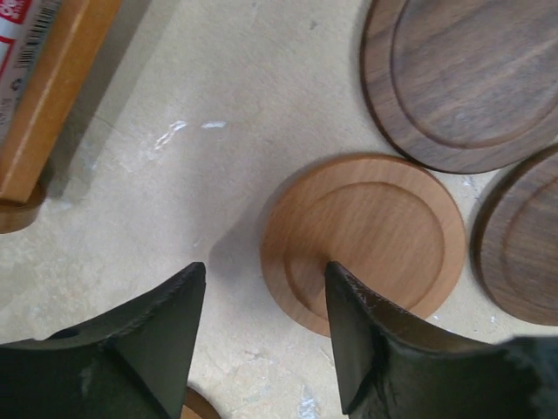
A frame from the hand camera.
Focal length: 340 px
Query: Tell me how far into the scene the point at (181, 257) sits, measured from the camera. Roughly is fine. Say it as you would aloud.
Result: One hundred fifty-eight millimetres
Query: camera distance: the point at (138, 357) less than the point at (534, 154)? True or false?
Result: True
Query: What's the camera's distance to the point at (307, 131)? Roughly is fine. Say it as you would aloud.
Result: One hundred thirty-eight millimetres
Query: More than 300 millimetres between the camera and the point at (398, 252)? True or false?
Result: False
Query: Report the depth value at the point at (290, 58). Roughly is fine. Say it as you would aloud.
Result: One hundred twenty-nine millimetres
